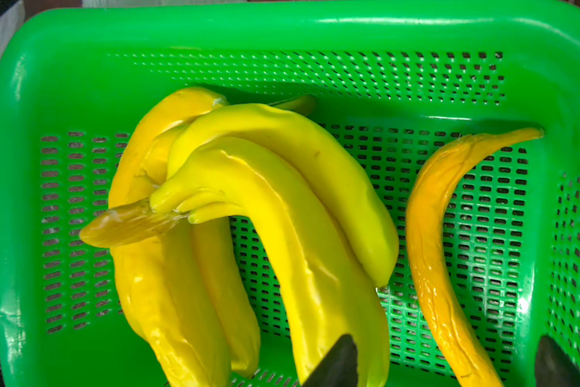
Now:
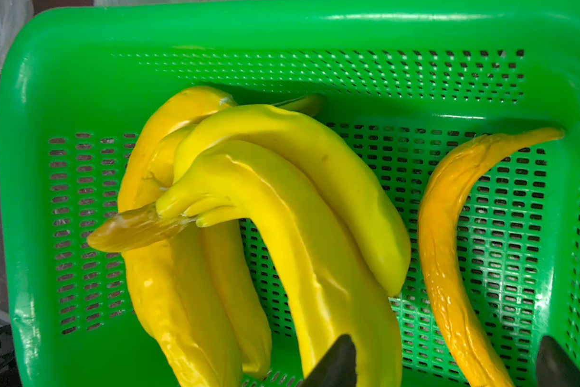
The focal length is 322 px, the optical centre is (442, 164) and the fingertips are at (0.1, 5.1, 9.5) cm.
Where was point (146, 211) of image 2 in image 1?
[140, 205]
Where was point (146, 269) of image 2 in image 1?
[136, 265]
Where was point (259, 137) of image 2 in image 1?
[253, 134]
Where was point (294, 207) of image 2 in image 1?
[287, 198]
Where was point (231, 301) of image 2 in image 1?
[220, 299]
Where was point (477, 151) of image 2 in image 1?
[461, 149]
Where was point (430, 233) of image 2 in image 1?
[418, 227]
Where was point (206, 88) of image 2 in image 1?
[200, 89]
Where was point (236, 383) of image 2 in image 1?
[225, 379]
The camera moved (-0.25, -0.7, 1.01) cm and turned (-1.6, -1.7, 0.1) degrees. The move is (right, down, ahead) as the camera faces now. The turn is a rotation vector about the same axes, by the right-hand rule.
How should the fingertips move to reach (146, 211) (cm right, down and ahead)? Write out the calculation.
In image 1: (140, 205)
Lens distortion: small, but non-square pixels can throw off triangulation
Depth by eye ≈ 17.9 cm
Right of the camera ≈ -16.5 cm
Down from the camera ≈ 2.4 cm
From the fingertips = (right, down, depth) − fingertips = (-16.5, 2.4, 17.9) − (0.1, 5.1, 9.5) = (-16.6, -2.7, 8.4) cm
Between the fingers? no
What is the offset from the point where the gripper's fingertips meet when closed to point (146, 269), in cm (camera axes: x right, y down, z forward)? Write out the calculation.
In image 1: (136, 265)
Lens distortion: small
Corrected for the turn = (136, 265) rotated by (1.6, 1.7, -0.1) degrees = (156, 253)
Disparity in y = 253 − 269 = -16 px
Pixels from centre = 253 − 164 = 89 px
Depth = (focal length × move down − pixels from centre × move ahead) / disparity = (322 × (-0.7) − 89 × 1.01) / (-16) = (-225.4 − 89.89) / (-16) = -315.29 / (-16) = 19.7 cm
Right of the camera ≈ -18.2 cm
Down from the camera ≈ 6.0 cm
From the fingertips = (right, down, depth) − fingertips = (-18.2, 6.0, 19.7) − (0.1, 5.1, 9.5) = (-18.3, 0.9, 10.2) cm
Between the fingers? no
